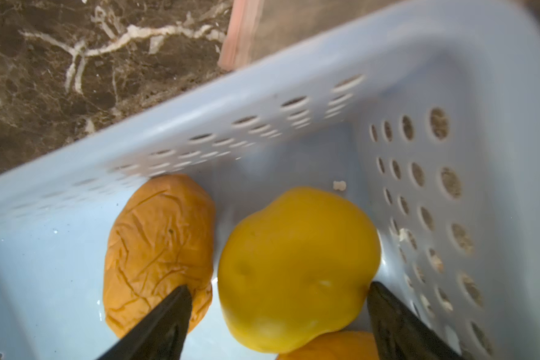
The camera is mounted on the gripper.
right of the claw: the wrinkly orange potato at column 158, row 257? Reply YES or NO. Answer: NO.
